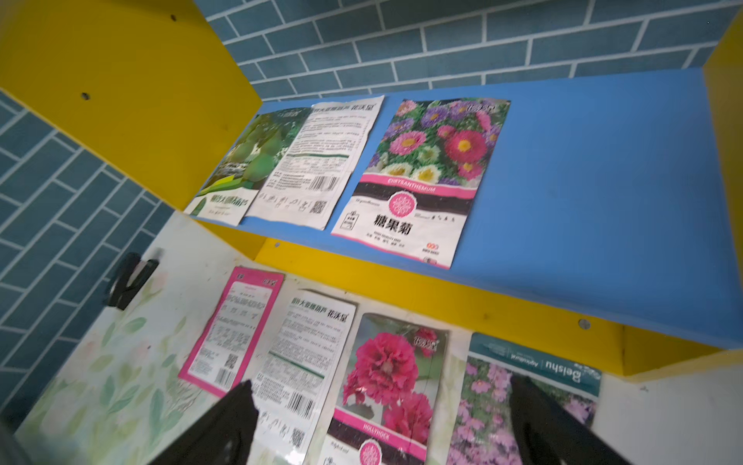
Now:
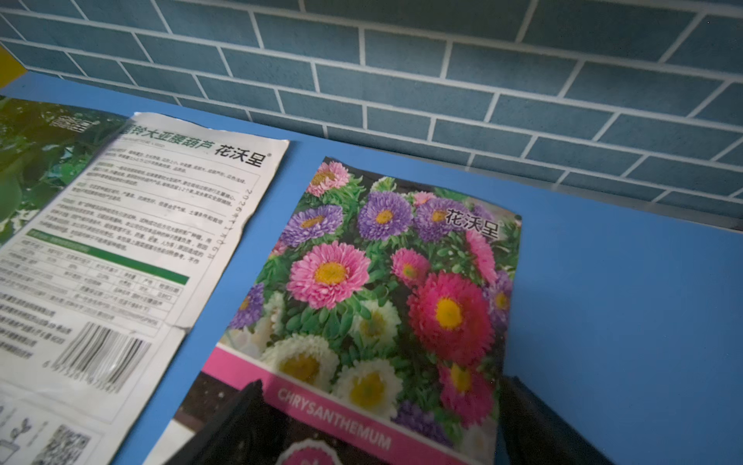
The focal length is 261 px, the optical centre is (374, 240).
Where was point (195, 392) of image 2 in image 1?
[358, 187]
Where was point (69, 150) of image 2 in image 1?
[293, 123]
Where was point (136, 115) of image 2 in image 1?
[313, 106]
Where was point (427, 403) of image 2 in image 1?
[451, 176]
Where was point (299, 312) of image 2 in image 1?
[395, 156]
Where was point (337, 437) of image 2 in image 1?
[413, 190]
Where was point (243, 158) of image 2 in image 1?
[363, 108]
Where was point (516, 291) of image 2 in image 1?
[503, 131]
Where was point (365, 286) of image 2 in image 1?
[424, 142]
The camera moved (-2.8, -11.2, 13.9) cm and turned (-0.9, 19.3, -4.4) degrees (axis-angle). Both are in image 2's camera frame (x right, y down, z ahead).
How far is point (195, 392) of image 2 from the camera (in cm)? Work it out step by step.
Match in image 1: (358, 187)
Lens distortion: small, but non-square pixels can throw off triangulation
Estimated depth: about 9.9 cm
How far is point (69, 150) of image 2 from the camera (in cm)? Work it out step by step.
Match in image 1: (293, 123)
Lens distortion: small, but non-square pixels can throw off triangulation
Estimated depth: about 15.2 cm
